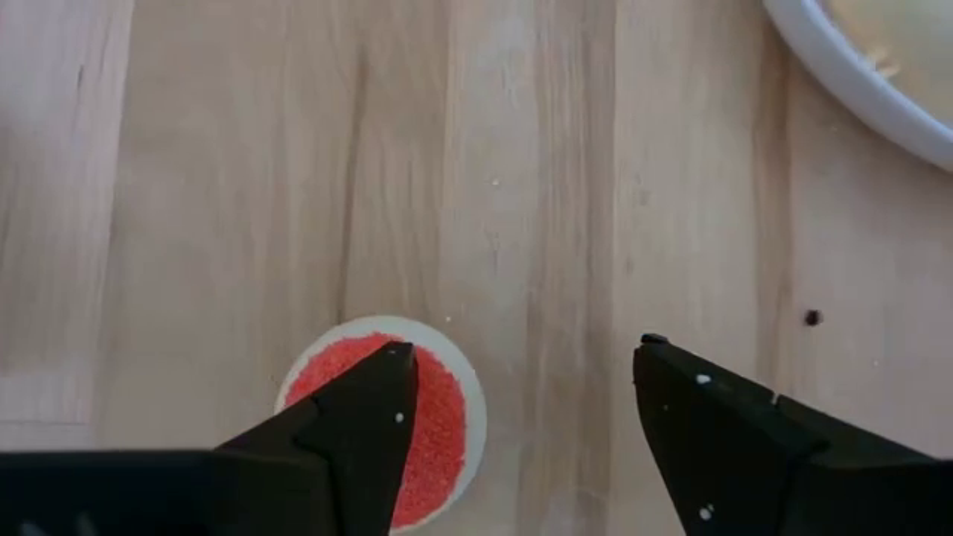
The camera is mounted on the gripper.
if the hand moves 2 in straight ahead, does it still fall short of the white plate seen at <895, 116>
No.

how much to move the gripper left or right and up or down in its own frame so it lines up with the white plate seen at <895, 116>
Right by 3.4 in, up by 2.0 in.

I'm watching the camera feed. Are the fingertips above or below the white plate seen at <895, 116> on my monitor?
Below.

